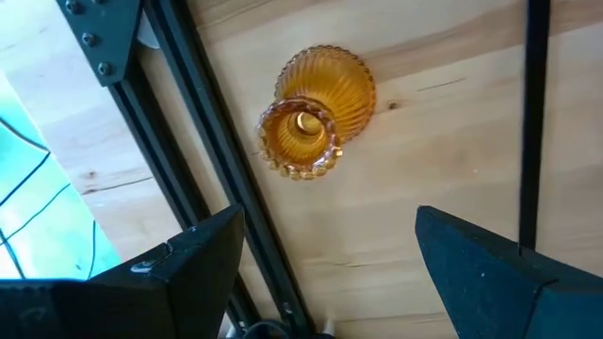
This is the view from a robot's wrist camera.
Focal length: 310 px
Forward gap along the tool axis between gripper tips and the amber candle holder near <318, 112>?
0.036 meters

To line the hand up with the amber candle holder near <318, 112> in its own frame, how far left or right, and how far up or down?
left: 0.004 meters and up: 0.035 meters

